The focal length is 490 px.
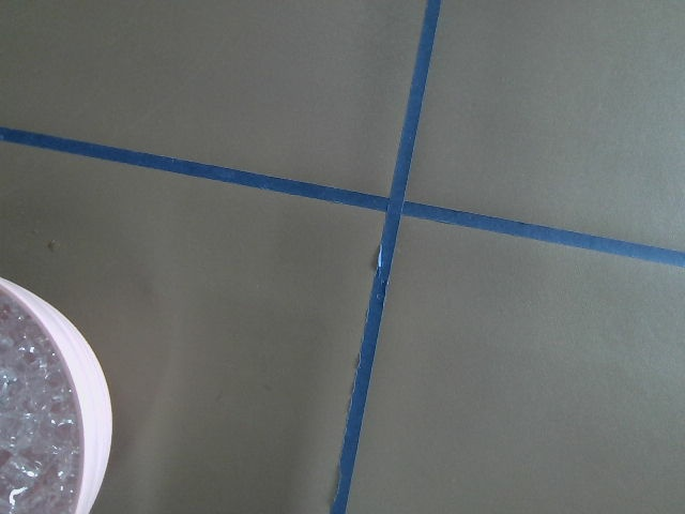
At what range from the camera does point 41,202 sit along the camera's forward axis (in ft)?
1.161

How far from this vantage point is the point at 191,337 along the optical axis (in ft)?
1.125

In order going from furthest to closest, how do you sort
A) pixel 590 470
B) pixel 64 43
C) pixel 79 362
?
pixel 64 43, pixel 590 470, pixel 79 362

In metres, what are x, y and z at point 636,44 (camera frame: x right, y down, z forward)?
(0.213, -0.154, 0.359)

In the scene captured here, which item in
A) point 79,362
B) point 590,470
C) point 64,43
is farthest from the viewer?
point 64,43

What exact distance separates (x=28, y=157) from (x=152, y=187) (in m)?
0.094

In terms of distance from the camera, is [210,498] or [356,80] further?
[356,80]

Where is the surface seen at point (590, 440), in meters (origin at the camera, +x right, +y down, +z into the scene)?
(0.166, 0.125, 0.333)

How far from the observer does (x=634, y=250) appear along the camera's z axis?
0.345 m

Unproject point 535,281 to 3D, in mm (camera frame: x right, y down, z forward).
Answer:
(133, 18, 344)

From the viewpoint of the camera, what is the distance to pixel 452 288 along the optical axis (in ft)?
1.129

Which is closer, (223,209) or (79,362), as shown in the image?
(79,362)

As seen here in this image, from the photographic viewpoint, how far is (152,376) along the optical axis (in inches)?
13.41

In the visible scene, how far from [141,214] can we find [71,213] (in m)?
0.051

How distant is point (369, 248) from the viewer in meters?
0.347

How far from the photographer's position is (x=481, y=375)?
338 millimetres

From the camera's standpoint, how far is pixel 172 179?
0.354 m

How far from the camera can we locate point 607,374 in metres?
0.337

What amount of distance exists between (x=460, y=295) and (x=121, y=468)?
0.260 meters

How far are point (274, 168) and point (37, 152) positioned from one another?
172 millimetres

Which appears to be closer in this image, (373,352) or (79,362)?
(79,362)

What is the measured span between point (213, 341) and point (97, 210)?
125 millimetres

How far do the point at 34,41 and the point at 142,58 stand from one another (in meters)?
0.083
